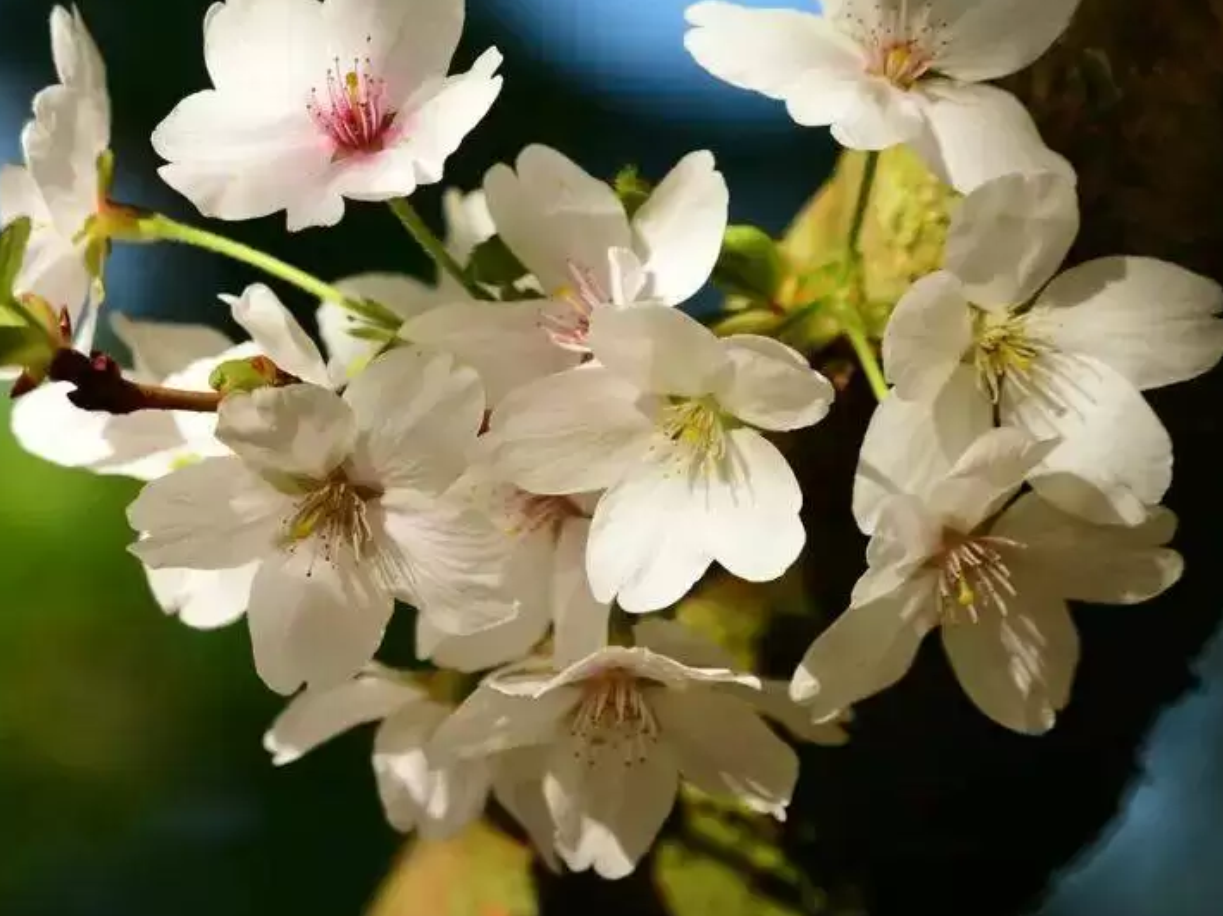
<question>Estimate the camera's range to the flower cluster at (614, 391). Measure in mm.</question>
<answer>about 170 mm</answer>
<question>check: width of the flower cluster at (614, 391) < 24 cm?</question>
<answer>yep</answer>
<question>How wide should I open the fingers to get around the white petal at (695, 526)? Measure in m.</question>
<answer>about 0.013 m</answer>
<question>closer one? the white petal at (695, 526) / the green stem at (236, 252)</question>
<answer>the white petal</answer>
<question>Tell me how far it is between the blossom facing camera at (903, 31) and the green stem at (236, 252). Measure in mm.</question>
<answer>about 72 mm</answer>
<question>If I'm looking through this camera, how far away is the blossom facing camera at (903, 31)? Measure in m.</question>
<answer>about 0.183 m</answer>
